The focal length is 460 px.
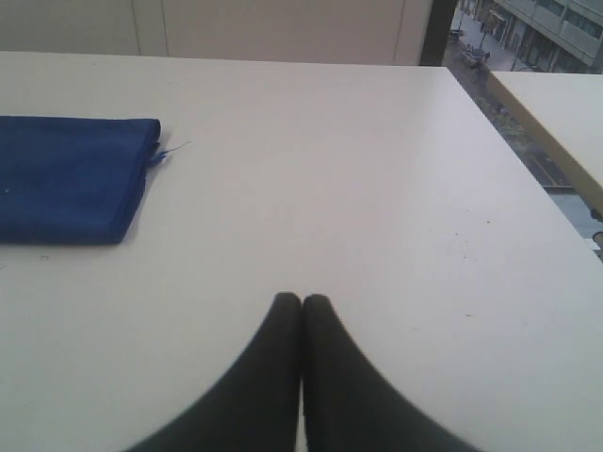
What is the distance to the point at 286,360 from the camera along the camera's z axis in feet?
0.278

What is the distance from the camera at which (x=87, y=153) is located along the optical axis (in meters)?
0.436

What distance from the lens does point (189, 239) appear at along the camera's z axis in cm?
36.8

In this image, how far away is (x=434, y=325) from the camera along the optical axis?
0.312 metres

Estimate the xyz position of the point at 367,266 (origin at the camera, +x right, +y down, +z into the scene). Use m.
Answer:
(0.051, 0.046, 0.354)

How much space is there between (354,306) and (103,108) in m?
0.392

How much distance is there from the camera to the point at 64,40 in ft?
2.758

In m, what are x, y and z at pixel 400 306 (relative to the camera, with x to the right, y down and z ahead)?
(0.070, 0.070, 0.324)

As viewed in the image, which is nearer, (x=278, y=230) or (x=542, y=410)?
(x=542, y=410)

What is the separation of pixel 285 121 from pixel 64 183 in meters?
0.245

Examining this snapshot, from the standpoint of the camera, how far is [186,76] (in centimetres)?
63.4

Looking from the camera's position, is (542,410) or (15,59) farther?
(15,59)

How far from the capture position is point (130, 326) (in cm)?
30.0

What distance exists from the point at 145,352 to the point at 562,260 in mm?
316

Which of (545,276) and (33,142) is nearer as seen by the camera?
(545,276)

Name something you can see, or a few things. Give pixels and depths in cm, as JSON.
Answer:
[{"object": "towel", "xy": [71, 178], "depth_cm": 40.3}]

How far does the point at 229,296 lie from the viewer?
323 millimetres

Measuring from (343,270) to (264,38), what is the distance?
2.069 ft
